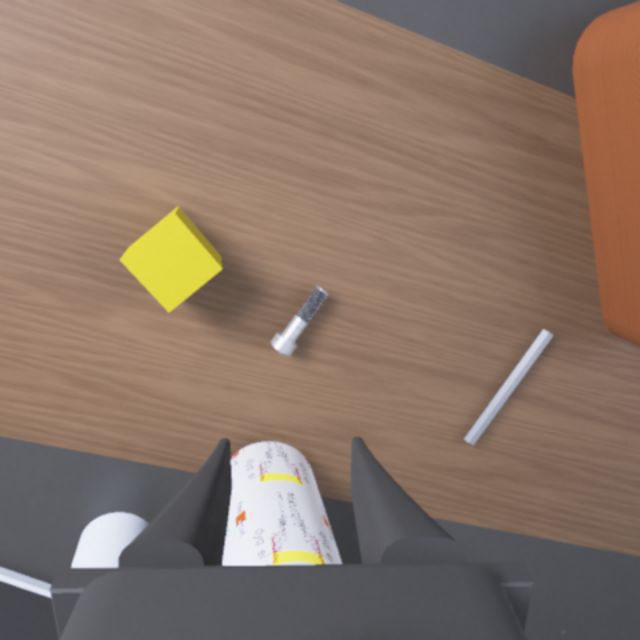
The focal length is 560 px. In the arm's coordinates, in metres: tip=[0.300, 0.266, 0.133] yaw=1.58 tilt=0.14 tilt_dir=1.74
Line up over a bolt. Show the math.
Bolt: pixel (299, 323)
Going straight down, the gripper lands at: (252, 317)
Gap right in the picture ~ 0.023 m
Gap up in the picture ~ -0.001 m
Picture right, in the arm's axes = (cos(yaw), sin(yaw)) = (cos(1.58), sin(1.58)) = (-0.009, 1.000)
Picture up, in the arm's axes = (-sin(yaw), cos(yaw)) = (-1.000, -0.009)
Move = gap right * picture right + gap up * picture up = 0.023 * (-0.009, 1.000) + (-0.001) * (-1.000, -0.009) = (0.001, 0.023) m
Goal = tip + move = (0.300, 0.266) + (0.001, 0.023) = (0.301, 0.289) m
Distance to move = sqrt(0.001**2 + 0.023**2) = 0.023 m
Lined up before moving (within 0.02 m)? 0.023 >= 0.02, so no
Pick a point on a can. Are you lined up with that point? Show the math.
Can: pixel (276, 510)
Going straight down, the gripper lands at: (252, 317)
Gap right in the picture ~ 0.003 m
Gap up in the picture ~ -0.069 m
Picture right, in the arm's axes = (cos(yaw), sin(yaw)) = (cos(1.58), sin(1.58)) = (-0.009, 1.000)
Picture up, in the arm's axes = (-sin(yaw), cos(yaw)) = (-1.000, -0.009)
Move = gap right * picture right + gap up * picture up = 0.003 * (-0.009, 1.000) + (-0.069) * (-1.000, -0.009) = (0.069, 0.004) m
Goal = tip + move = (0.300, 0.266) + (0.069, 0.004) = (0.369, 0.270) m
Distance to move = sqrt(0.069**2 + 0.004**2) = 0.069 m
Lined up (within 0.02 m)? 0.069 >= 0.02, so no
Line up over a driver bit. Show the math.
Driver bit: pixel (508, 387)
Going straight down, the gripper lands at: (252, 317)
Gap right in the picture ~ 0.144 m
Gap up in the picture ~ -0.047 m
Picture right, in the arm's axes = (cos(yaw), sin(yaw)) = (cos(1.58), sin(1.58)) = (-0.009, 1.000)
Picture up, in the arm's axes = (-sin(yaw), cos(yaw)) = (-1.000, -0.009)
Move = gap right * picture right + gap up * picture up = 0.144 * (-0.009, 1.000) + (-0.047) * (-1.000, -0.009) = (0.046, 0.144) m
Goal = tip + move = (0.300, 0.266) + (0.046, 0.144) = (0.346, 0.410) m
Distance to move = sqrt(0.046**2 + 0.144**2) = 0.151 m
Lined up before moving (within 0.02 m)? 0.151 >= 0.02, so no
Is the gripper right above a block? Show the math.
Block: pixel (172, 259)
Going straight down, the gripper lands at: (252, 317)
Gap right in the picture ~ -0.036 m
Gap up in the picture ~ 0.037 m
Picture right, in the arm's axes = (cos(yaw), sin(yaw)) = (cos(1.58), sin(1.58)) = (-0.009, 1.000)
Picture up, in the arm's axes = (-sin(yaw), cos(yaw)) = (-1.000, -0.009)
Move = gap right * picture right + gap up * picture up = -0.036 * (-0.009, 1.000) + 0.037 * (-1.000, -0.009) = (-0.037, -0.036) m
Goal = tip + move = (0.300, 0.266) + (-0.037, -0.036) = (0.263, 0.230) m
Distance to move = sqrt((-0.037)**2 + (-0.036)**2) = 0.052 m
Lined up (within 0.02 m)? 0.052 >= 0.02, so no
